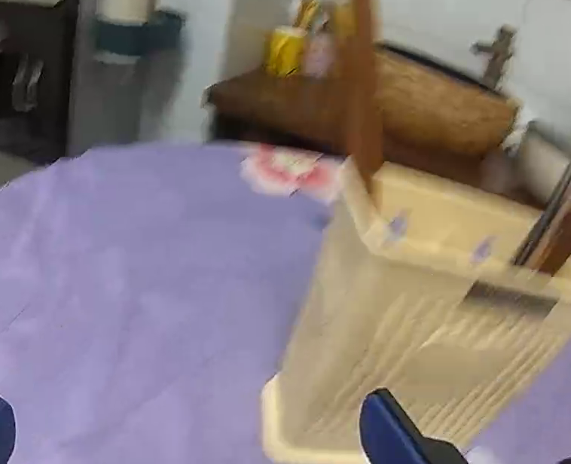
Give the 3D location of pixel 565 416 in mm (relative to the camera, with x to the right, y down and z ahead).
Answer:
(260, 153, 334)

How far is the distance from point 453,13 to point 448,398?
3.627 feet

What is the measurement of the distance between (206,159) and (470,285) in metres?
0.404

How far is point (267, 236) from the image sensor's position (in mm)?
438

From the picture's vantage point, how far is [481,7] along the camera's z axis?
1.013 meters

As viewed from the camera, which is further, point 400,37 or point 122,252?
point 400,37

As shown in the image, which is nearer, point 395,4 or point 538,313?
point 538,313

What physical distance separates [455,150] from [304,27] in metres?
0.528

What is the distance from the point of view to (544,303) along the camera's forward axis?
0.609 feet

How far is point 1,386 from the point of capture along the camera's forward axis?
0.223m

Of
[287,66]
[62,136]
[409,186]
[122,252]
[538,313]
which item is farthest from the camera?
[287,66]

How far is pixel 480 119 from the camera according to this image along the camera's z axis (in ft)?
2.528

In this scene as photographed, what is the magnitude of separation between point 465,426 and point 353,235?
150 millimetres

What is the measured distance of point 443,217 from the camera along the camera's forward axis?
23.9cm

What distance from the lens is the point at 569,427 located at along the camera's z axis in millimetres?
324

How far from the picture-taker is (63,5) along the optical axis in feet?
1.946

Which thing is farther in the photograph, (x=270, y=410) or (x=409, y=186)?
(x=270, y=410)

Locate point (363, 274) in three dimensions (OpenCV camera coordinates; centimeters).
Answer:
(3.0, 1.6, 17.5)

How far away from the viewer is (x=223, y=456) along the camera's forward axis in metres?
0.237

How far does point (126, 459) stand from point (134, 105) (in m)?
0.851

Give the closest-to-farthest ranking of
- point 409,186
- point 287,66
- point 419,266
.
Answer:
point 419,266
point 409,186
point 287,66

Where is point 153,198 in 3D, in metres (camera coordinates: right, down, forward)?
(-0.126, -0.033, 0.429)

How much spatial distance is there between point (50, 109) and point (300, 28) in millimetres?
679
